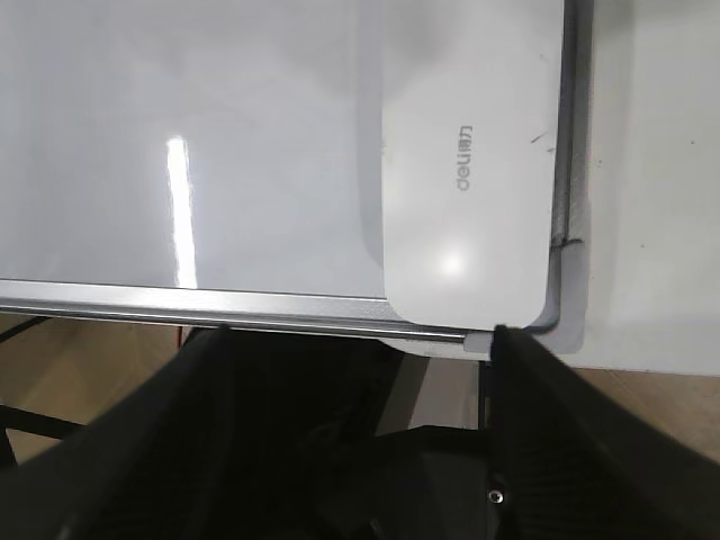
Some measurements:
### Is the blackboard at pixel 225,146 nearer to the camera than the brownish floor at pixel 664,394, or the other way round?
the blackboard

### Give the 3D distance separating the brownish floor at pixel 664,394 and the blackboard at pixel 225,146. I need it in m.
approximately 0.970 metres

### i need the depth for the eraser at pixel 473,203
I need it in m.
approximately 0.198 metres

